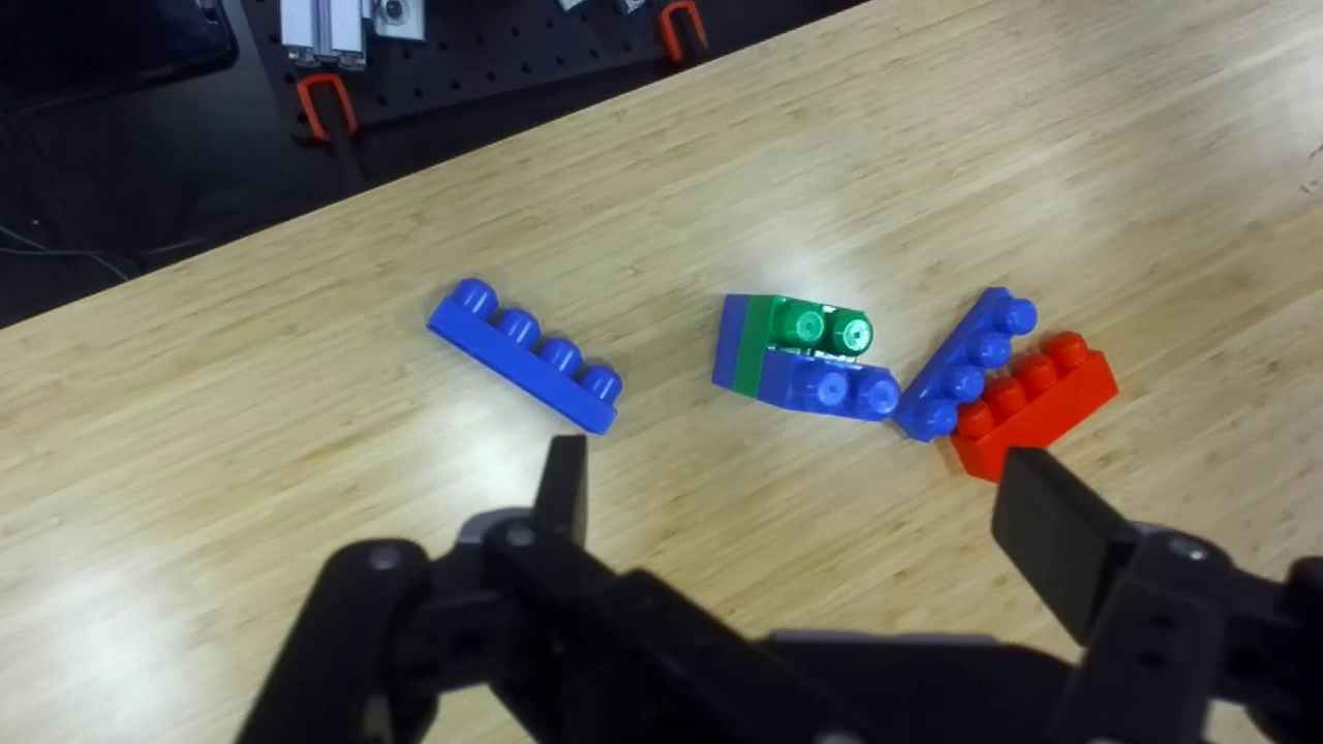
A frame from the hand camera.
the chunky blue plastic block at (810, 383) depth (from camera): 416 millimeters
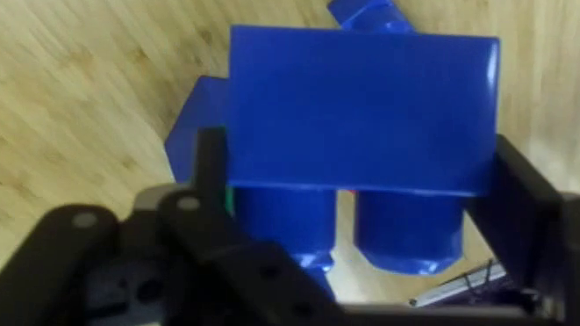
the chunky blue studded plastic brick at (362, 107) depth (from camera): 149 millimeters
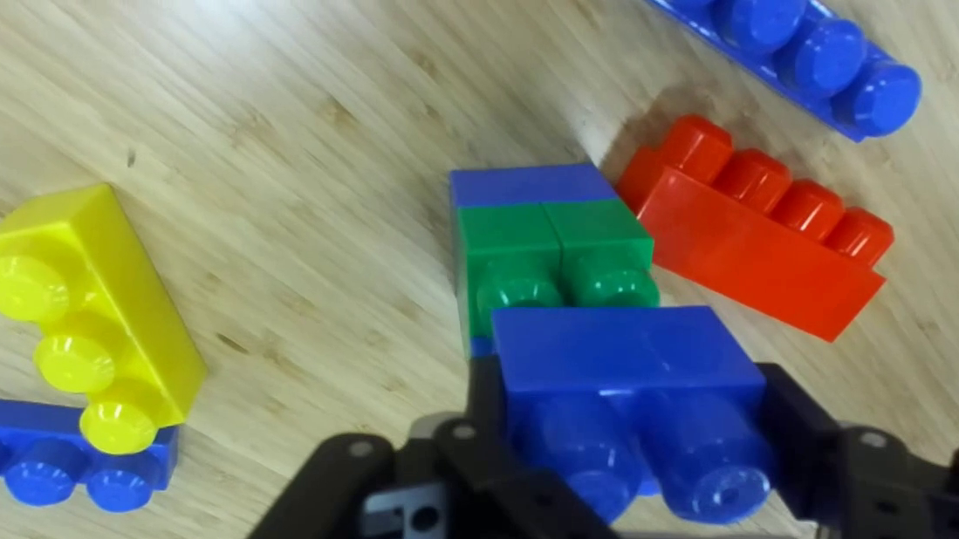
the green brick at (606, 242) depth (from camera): 206 millimeters
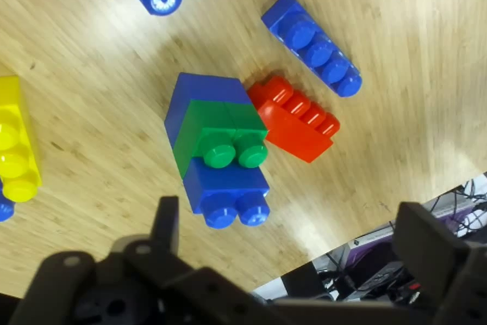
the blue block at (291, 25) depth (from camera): 324 millimeters
